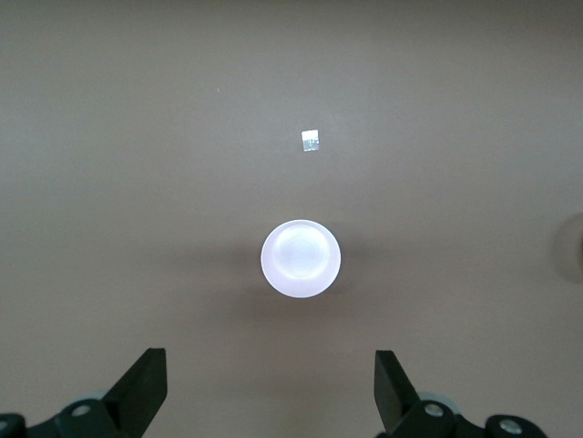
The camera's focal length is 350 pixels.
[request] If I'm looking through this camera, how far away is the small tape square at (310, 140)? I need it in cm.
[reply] 54.8 centimetres
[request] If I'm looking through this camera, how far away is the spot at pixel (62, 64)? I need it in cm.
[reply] 53.5 centimetres
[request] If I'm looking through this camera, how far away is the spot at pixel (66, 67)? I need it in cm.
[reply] 53.6 centimetres
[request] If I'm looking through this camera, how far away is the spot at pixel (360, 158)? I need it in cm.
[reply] 55.1 centimetres
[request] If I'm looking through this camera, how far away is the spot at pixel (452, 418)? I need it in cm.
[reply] 10.0 centimetres
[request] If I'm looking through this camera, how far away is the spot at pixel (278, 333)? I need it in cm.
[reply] 58.7 centimetres
